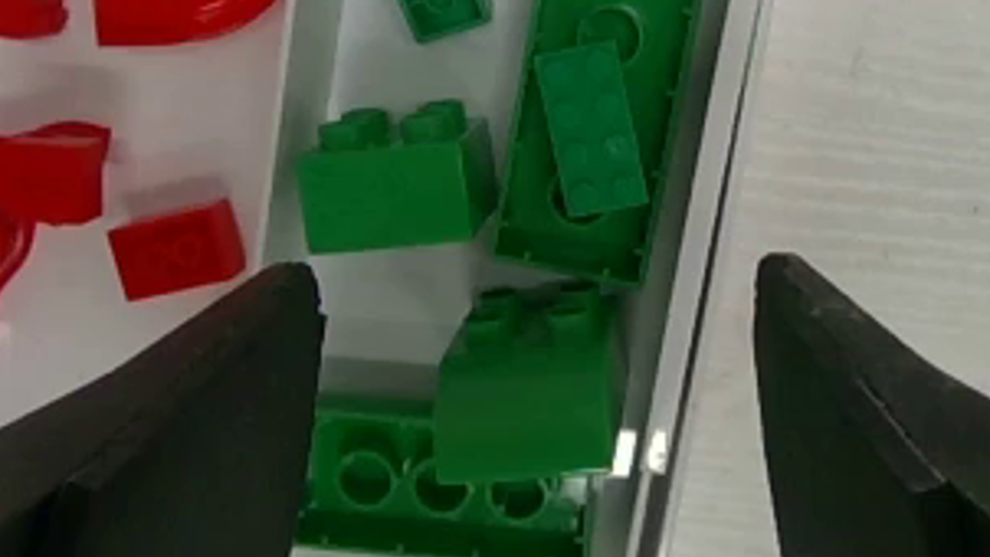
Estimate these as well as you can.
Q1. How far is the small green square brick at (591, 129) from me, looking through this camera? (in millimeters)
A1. about 242 mm

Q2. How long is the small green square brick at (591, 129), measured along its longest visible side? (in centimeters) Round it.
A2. about 3 cm

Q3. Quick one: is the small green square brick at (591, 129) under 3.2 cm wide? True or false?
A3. true

